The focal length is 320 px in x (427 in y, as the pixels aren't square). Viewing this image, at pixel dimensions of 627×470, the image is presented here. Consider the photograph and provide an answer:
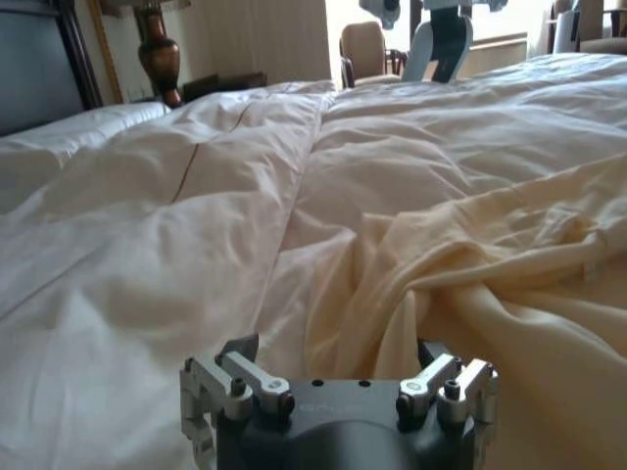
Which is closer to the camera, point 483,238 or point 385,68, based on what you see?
point 483,238

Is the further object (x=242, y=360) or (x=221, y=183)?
(x=221, y=183)

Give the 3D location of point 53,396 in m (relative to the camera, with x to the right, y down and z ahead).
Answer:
(-0.150, 0.067, 0.178)

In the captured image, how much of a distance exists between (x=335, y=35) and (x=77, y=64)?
2.42 m

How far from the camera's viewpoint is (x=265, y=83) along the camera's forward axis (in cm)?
301.7

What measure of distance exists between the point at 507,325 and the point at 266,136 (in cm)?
46.2

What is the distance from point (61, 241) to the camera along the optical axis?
14.77 inches

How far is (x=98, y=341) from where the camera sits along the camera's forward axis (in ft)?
0.70

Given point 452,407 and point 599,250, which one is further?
point 599,250

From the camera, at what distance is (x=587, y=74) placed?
3.027ft

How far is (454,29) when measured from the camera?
152.9 centimetres

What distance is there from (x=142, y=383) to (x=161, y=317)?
1.82 inches

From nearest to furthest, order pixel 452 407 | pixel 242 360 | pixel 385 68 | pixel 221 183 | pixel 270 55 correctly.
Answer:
pixel 452 407, pixel 242 360, pixel 221 183, pixel 270 55, pixel 385 68

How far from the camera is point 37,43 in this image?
1.22m

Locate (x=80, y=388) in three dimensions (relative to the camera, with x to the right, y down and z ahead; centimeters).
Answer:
(-14.1, 6.7, 18.8)

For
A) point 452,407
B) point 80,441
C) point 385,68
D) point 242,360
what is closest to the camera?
point 452,407

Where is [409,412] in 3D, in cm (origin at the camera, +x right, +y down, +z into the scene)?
(3.4, 4.8, 11.6)

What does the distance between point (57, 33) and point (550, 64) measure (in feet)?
6.41

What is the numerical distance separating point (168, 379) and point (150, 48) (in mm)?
1852

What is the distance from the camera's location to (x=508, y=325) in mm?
190

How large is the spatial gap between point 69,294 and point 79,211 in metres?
0.28

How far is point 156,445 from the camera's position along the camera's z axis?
7.41 inches

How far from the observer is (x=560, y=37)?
2.72m
